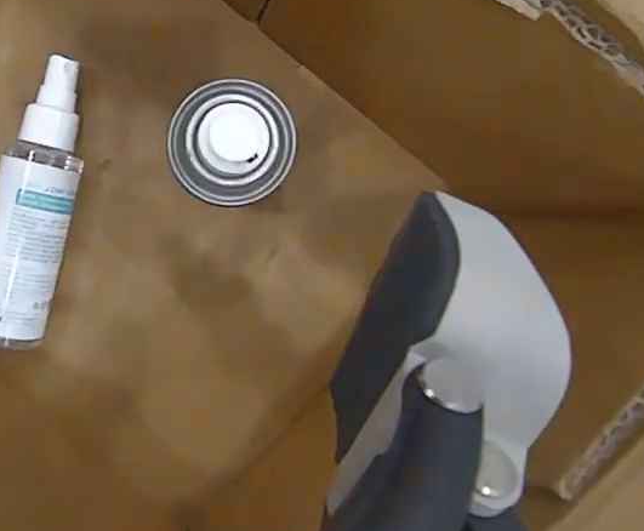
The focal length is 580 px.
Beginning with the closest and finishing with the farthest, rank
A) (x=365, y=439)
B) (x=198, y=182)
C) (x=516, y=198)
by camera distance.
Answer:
(x=365, y=439) → (x=198, y=182) → (x=516, y=198)

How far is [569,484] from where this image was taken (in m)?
0.173

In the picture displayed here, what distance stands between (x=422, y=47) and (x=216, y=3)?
0.419ft

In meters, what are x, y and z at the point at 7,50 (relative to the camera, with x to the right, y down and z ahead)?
(-0.158, -0.105, 0.264)

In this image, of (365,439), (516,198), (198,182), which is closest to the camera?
(365,439)

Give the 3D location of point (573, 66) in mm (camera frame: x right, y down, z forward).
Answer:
(64, -51, 170)

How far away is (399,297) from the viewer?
102 millimetres

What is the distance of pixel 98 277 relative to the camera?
11.34 inches

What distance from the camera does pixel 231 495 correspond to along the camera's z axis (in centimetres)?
30.6

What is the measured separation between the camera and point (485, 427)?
0.093 m

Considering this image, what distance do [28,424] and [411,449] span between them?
244mm

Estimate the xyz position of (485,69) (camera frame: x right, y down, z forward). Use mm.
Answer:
(50, -59, 197)

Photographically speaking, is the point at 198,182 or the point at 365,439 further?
the point at 198,182

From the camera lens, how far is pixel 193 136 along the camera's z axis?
0.192m

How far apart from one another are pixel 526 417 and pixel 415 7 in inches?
5.36

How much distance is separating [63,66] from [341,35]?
12.8cm

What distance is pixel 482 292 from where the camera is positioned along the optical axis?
0.310 feet

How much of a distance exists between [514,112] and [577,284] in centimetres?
5.8

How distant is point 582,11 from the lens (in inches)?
6.23

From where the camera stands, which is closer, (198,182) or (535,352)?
(535,352)

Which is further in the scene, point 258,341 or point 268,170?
point 258,341

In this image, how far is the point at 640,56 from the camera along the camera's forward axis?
6.35 inches

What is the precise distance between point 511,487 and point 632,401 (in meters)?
0.097
